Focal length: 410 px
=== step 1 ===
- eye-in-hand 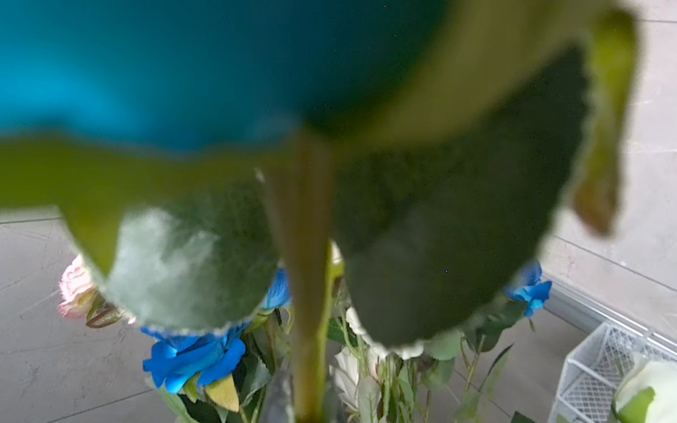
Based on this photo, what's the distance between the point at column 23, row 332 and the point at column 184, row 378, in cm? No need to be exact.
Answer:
34
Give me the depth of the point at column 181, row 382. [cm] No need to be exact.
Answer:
24
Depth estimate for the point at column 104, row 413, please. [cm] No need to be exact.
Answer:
55
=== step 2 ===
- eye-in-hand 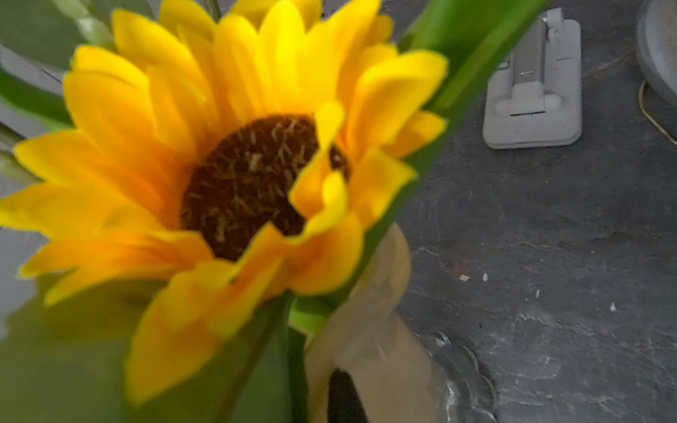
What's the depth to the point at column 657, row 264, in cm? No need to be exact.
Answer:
26
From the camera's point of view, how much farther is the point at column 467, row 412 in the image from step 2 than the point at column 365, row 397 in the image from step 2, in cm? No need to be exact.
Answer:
14
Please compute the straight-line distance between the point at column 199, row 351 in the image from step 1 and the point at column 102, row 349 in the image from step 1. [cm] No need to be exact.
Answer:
36
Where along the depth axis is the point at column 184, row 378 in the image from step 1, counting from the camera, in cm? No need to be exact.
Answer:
24
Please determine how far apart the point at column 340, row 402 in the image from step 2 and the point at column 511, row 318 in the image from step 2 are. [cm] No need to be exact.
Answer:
23
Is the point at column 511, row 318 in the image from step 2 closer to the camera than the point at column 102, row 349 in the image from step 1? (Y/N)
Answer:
Y
